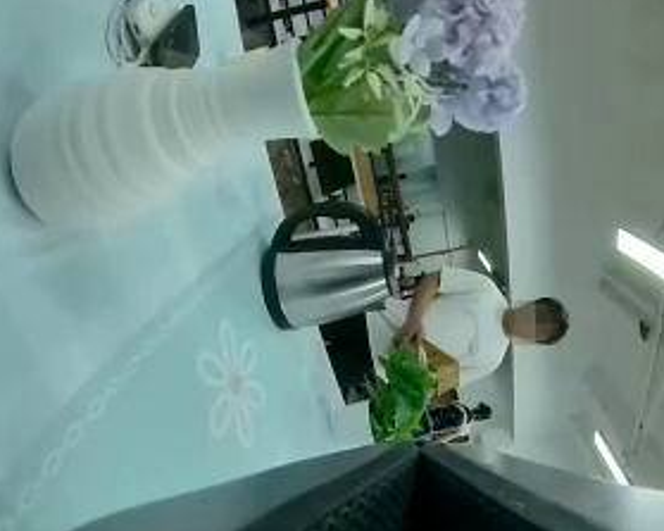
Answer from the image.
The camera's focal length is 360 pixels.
How far is the point at x=615, y=310 from where the picture was taken?
3.39m
whats closer to the camera the point at x=593, y=108 or the point at x=643, y=5
the point at x=643, y=5
distance the point at x=105, y=425 and the point at x=484, y=208
4.78m
